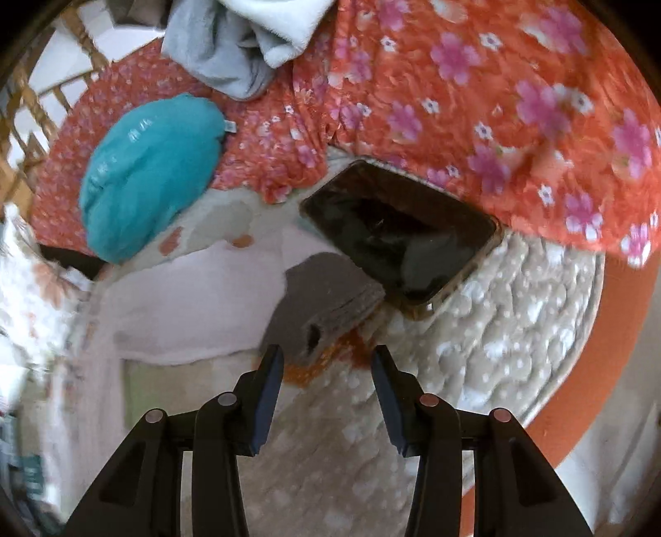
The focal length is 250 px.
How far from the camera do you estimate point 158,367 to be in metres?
0.211

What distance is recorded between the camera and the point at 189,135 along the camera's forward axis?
0.314 meters

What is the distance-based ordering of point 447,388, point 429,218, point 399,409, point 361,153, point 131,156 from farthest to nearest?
point 131,156 → point 361,153 → point 429,218 → point 447,388 → point 399,409

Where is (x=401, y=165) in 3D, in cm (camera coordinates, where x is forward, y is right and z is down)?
(19.0, 6.3, -9.9)

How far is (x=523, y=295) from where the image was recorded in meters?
0.121

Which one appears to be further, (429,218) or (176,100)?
(176,100)

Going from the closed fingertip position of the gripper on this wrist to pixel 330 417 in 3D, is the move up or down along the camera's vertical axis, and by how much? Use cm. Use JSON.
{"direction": "down", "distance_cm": 4.2}

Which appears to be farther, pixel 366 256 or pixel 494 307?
pixel 366 256

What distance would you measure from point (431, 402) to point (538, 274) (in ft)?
0.401

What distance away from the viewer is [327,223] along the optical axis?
200mm

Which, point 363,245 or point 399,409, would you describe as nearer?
point 399,409

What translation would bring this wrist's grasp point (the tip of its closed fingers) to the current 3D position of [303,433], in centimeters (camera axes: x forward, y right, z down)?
(0.4, -1.5, 5.4)

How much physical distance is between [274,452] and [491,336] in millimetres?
148

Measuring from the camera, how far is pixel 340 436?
12.5 cm

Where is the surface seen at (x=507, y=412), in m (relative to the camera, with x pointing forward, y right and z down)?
(0.061, 0.061, 0.043)

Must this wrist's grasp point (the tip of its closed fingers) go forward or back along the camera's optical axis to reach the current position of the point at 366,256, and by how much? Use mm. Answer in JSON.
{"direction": "forward", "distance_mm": 37}

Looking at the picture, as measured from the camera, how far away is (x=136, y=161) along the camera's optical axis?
0.285 metres

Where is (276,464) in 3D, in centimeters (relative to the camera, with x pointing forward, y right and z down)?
(12.6, -3.1, 11.3)

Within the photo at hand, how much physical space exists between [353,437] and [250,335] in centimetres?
10.5

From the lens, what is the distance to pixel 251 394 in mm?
81

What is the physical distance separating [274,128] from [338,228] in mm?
199

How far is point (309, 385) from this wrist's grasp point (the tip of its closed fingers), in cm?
3.6

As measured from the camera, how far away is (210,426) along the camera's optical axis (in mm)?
62

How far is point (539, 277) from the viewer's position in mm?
120

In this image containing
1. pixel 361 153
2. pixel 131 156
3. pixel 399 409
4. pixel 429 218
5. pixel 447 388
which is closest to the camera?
pixel 399 409

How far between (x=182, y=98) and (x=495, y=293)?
20.88 inches

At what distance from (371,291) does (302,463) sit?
4.47 inches
